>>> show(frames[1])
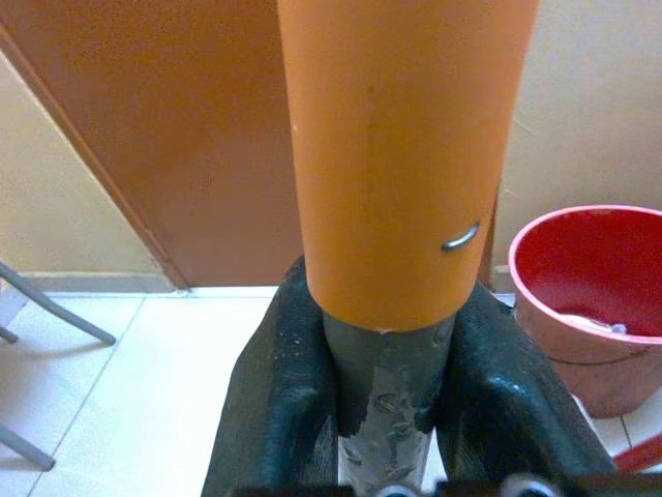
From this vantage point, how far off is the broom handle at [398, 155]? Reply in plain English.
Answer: The broom handle at [398, 155] sits about 0.055 meters away.
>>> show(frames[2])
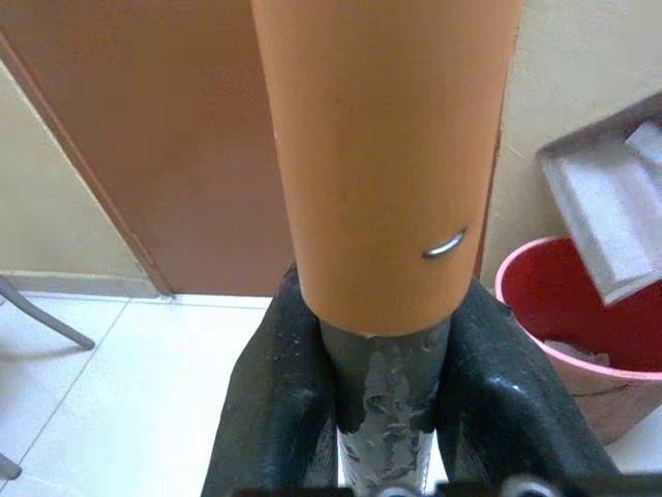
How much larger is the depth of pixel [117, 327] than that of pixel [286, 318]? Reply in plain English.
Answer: Roughly 1.029 meters.
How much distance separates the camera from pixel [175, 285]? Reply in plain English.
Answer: 1.112 meters or so.
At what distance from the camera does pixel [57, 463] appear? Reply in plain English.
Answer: Maybe 0.876 meters.
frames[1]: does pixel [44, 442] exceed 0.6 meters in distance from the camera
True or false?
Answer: True.
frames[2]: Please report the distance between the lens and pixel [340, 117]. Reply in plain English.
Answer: 0.054 meters or so.
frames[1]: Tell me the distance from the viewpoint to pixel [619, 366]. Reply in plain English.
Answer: About 0.601 meters.
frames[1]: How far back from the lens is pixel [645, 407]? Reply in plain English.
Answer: Pixel [645, 407] sits about 0.747 meters away.
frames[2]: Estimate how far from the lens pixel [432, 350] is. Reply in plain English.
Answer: It's about 0.063 meters away.
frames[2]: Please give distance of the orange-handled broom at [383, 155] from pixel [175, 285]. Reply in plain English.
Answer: It comes to 1.145 meters.
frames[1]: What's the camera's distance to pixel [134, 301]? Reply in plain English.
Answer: About 1.174 meters from the camera.
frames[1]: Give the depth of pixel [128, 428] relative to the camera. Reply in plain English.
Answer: Depth: 0.926 meters.
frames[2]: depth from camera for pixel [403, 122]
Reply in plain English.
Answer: About 0.053 meters.
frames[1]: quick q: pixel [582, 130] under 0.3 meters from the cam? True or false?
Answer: False.
